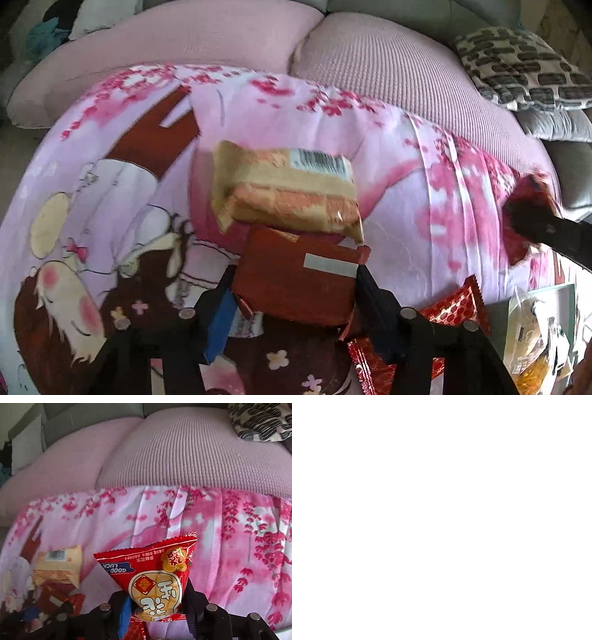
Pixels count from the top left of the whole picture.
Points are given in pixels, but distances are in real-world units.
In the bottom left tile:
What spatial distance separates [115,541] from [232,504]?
7.02 inches

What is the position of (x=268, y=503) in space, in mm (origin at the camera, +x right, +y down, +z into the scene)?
(195, -38, 177)

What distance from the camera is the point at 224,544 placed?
0.162 meters

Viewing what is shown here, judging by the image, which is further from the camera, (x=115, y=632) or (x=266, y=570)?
(x=266, y=570)

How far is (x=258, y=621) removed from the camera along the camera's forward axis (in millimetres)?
49

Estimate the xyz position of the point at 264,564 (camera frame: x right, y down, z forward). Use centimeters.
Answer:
(14.5, 4.8, 13.3)

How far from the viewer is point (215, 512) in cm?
18.9

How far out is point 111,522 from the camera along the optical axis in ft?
0.731

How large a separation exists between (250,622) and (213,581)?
0.094 meters

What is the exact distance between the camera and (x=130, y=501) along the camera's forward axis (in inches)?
9.44

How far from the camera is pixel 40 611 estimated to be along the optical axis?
0.149m

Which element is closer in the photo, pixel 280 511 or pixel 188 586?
pixel 188 586

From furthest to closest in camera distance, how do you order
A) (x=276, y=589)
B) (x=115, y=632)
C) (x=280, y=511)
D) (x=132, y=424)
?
(x=132, y=424)
(x=280, y=511)
(x=276, y=589)
(x=115, y=632)

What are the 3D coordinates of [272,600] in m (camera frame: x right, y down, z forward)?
(0.148, 0.087, 0.105)

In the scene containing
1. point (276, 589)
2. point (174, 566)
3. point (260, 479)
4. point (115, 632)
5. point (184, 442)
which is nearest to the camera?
point (115, 632)

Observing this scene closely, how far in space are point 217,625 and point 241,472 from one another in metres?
0.257

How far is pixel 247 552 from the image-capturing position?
148mm

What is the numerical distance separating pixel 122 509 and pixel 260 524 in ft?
0.688

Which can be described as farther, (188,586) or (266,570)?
(266,570)

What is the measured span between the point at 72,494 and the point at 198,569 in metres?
0.299

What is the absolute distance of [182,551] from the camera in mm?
82

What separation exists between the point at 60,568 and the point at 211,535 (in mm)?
205

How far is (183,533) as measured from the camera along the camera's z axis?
184mm
